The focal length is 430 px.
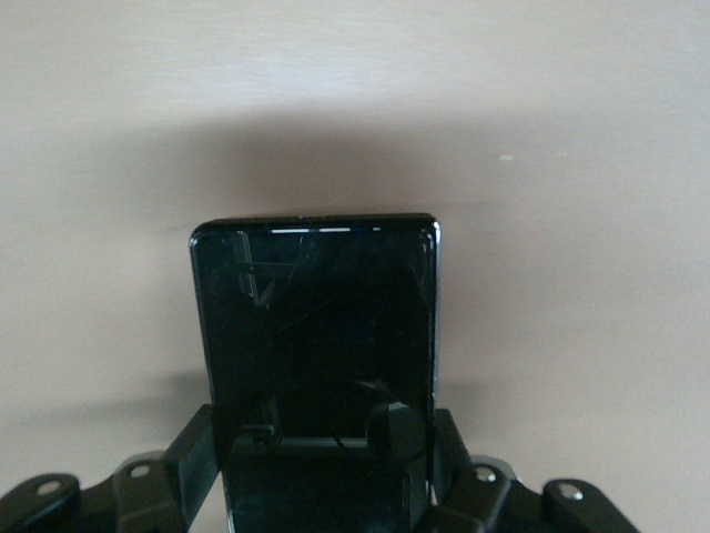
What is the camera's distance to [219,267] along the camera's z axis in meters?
0.12

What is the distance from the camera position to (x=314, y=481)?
13.5 cm

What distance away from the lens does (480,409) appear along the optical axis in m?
0.16

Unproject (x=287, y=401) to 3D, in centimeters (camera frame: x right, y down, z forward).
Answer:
(-2.1, 4.0, 12.9)

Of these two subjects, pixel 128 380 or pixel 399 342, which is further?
pixel 128 380

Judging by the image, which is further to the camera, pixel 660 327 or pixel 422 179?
pixel 660 327

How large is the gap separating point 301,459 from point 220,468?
0.03 metres

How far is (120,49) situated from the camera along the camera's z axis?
0.394 ft

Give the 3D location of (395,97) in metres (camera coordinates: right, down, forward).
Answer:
(0.011, -0.051, 0.127)

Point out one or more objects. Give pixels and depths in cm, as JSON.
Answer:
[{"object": "black phone", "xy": [316, 333], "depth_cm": 12.4}]

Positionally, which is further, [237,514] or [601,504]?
[237,514]

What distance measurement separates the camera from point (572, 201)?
0.456 ft

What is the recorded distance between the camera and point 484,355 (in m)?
0.16

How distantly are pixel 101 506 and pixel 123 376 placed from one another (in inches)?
2.28

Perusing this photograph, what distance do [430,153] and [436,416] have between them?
8.5 centimetres

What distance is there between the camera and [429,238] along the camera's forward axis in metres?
0.12

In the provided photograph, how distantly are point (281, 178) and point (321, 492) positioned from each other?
10.0cm

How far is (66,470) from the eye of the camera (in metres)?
0.17
